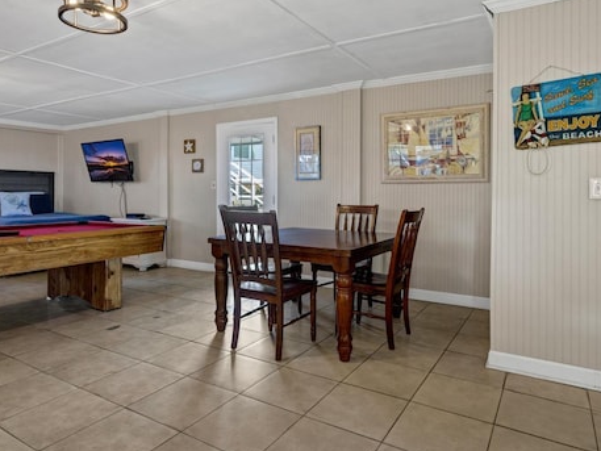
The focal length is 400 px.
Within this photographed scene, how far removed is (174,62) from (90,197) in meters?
4.41

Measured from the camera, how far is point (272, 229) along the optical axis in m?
2.71

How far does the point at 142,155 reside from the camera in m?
6.53

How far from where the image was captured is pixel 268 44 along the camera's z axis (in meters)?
3.34

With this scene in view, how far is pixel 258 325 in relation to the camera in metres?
3.54

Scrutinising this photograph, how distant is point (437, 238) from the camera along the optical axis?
13.8ft

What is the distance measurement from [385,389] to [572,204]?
5.21ft

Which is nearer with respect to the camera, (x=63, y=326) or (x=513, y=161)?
(x=513, y=161)

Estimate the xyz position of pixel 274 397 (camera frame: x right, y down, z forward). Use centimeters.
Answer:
(-14, 97, 228)

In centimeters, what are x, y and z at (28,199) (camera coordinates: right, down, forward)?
(-468, -46, 696)

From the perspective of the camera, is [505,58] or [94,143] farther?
[94,143]

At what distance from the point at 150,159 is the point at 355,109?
3618 millimetres

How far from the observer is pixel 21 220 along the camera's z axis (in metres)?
5.96

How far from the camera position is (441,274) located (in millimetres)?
4197

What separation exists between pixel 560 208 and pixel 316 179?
2873 millimetres

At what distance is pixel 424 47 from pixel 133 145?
16.5 ft

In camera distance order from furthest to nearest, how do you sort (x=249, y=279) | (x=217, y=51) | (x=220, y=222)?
(x=220, y=222), (x=217, y=51), (x=249, y=279)

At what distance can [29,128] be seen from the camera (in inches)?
278

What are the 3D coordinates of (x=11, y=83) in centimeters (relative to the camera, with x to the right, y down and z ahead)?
(-330, -163, 459)

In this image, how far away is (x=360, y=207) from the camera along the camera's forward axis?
398 centimetres

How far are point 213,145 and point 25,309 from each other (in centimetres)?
302

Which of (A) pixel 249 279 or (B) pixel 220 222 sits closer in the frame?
(A) pixel 249 279

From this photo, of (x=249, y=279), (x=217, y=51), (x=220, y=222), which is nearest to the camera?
(x=249, y=279)
